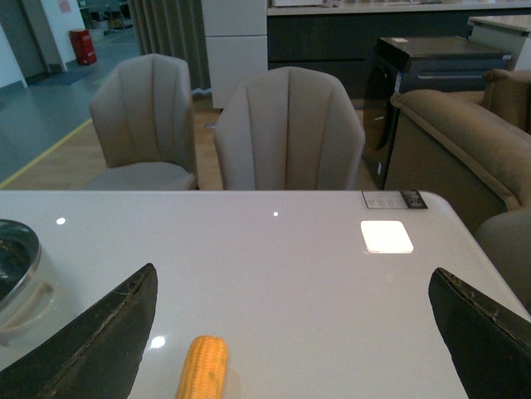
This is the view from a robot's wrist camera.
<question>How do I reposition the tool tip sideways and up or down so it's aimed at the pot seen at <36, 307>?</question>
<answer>I'd say 0.276 metres to the left and 0.226 metres down.</answer>
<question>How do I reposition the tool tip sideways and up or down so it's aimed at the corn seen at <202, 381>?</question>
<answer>I'd say 0.079 metres to the left and 0.282 metres down.</answer>
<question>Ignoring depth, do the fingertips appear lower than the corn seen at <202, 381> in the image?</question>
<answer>No.</answer>
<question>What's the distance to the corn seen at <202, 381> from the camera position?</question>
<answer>0.362 metres, roughly.</answer>
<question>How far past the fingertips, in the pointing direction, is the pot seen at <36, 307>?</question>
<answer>That'd be 0.192 metres.</answer>
